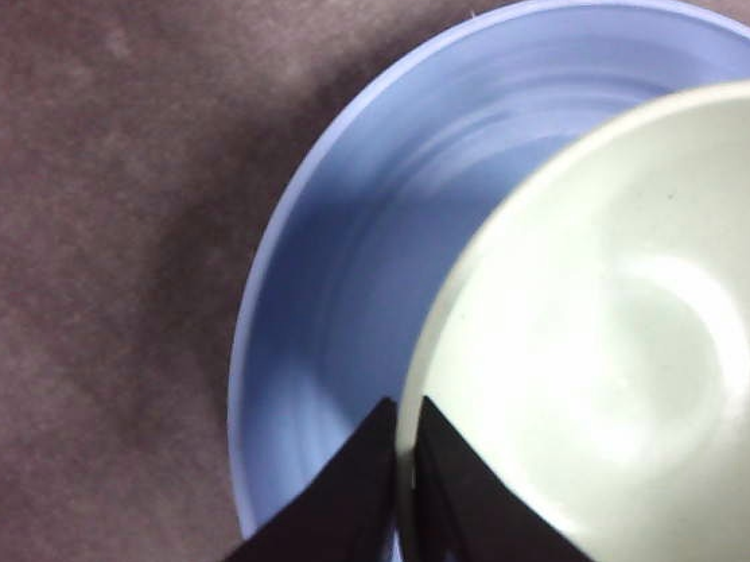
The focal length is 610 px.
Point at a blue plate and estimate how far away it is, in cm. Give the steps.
Position in the image: (377, 213)
Endpoints: (230, 371), (691, 6)
Span in pixels = sqrt((691 - 230)^2 + (371 - 6)^2) = 588 px
True span: about 14.5 cm
Depth = focal length * true span / span in pixels = 610 * 14.5 / 588 = 15.0 cm
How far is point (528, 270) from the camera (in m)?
0.149
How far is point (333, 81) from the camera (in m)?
0.166
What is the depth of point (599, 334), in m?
0.165
